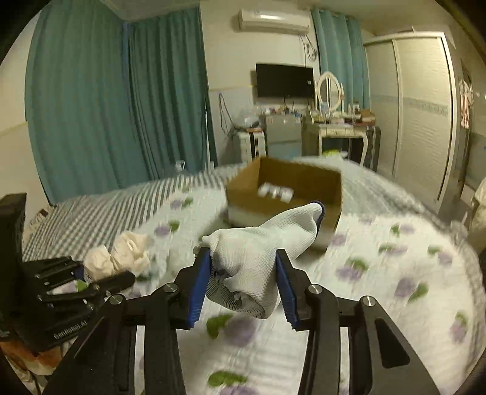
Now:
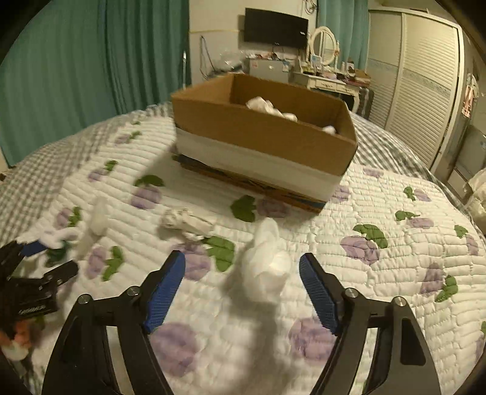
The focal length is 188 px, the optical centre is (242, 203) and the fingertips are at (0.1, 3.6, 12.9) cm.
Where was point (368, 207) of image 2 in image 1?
[359, 245]
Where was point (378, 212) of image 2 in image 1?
[366, 247]
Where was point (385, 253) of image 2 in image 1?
[366, 274]
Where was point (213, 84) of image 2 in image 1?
[247, 170]
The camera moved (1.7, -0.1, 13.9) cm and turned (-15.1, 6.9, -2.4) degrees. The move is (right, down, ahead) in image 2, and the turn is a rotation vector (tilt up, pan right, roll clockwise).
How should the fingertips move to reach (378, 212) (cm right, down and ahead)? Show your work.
Same point in image 1: (366, 247)
Lens distortion: noticeable, but triangulation still works here
Corrected for the turn = (366, 247) rotated by (15.1, -6.9, 2.4) degrees = (332, 200)
Shift in x = 332 - 378 = -46 px
Pixels from centre = 332 - 242 = 90 px
Depth = (focal length * move right - pixels from centre * move ahead) / shift = (188 * 1.7 - 90 * 13.9) / (-46) = (319.6 - 1251) / (-46) = -931.4 / (-46) = 20.2 cm
Right of the camera ~ 18.2 cm
Down from the camera ~ 1.1 cm
From the fingertips = (right, down, depth) - fingertips = (18.2, 1.1, 20.2) - (0.1, 3.6, 12.9) = (18.1, -2.5, 7.3) cm
If I closed now, would that point be between the fingertips? no
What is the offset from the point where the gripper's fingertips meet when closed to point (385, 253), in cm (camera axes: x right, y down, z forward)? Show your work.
Same point in image 1: (366, 274)
Lens distortion: noticeable, but triangulation still works here
Corrected for the turn = (366, 274) rotated by (15.1, -6.9, 2.4) degrees = (328, 223)
Shift in x = 328 - 385 = -57 px
Pixels from centre = 328 - 242 = 86 px
Depth = (focal length * move right - pixels from centre * move ahead) / shift = (188 * 1.7 - 86 * 13.9) / (-57) = (319.6 - 1195.4) / (-57) = -875.8 / (-57) = 15.4 cm
Right of the camera ~ 15.5 cm
Down from the camera ~ 5.4 cm
From the fingertips = (right, down, depth) - fingertips = (15.5, 5.4, 15.4) - (0.1, 3.6, 12.9) = (15.4, 1.8, 2.5) cm
If I closed now, would that point be between the fingertips? no
